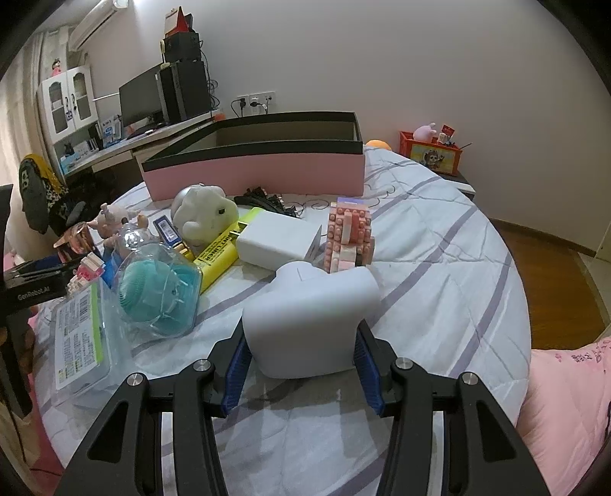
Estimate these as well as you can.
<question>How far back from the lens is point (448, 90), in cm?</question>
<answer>86.8 cm</answer>
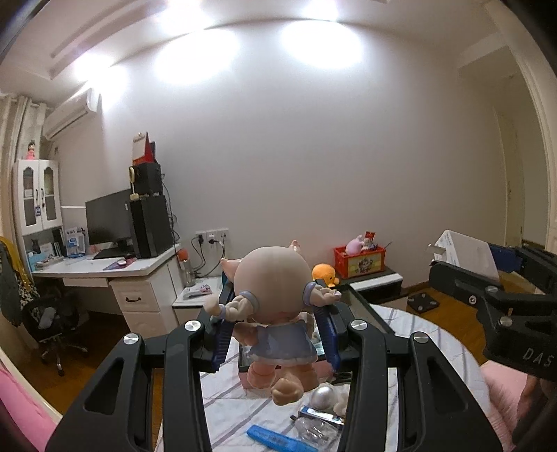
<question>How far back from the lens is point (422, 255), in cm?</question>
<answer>160.9 cm</answer>
